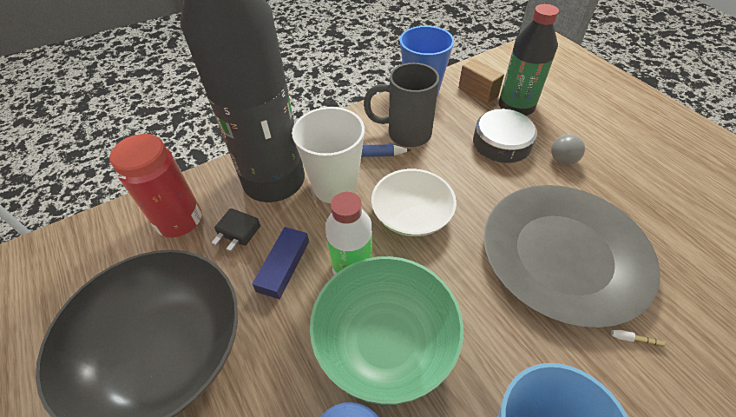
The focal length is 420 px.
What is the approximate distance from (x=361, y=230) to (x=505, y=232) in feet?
0.65

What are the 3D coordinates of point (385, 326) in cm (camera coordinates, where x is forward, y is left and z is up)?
(44.7, -1.9, -12.5)

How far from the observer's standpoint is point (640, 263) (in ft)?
1.57

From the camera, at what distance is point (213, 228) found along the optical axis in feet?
1.76

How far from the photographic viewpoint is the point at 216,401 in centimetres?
40.7

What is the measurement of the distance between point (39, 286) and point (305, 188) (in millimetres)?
332

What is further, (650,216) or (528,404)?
(650,216)

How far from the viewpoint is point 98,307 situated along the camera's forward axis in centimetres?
44.1

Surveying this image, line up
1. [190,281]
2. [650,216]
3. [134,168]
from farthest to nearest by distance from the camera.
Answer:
[650,216], [190,281], [134,168]

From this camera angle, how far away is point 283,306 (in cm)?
46.8

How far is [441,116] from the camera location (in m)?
0.67

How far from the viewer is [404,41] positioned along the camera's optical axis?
0.66 meters

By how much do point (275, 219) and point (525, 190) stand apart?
327mm

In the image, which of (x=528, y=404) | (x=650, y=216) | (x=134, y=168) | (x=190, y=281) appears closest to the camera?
(x=528, y=404)

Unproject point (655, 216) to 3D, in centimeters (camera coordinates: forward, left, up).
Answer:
(53.5, -36.7, -1.1)

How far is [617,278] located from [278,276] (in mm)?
384

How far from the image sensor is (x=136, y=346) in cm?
43.9

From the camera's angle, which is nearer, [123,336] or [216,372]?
[216,372]

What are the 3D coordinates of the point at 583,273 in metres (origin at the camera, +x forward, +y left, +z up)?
(0.482, -0.248, -0.074)

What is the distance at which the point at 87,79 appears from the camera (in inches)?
93.94

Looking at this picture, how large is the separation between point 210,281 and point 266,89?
214 millimetres

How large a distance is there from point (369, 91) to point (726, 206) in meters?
0.49
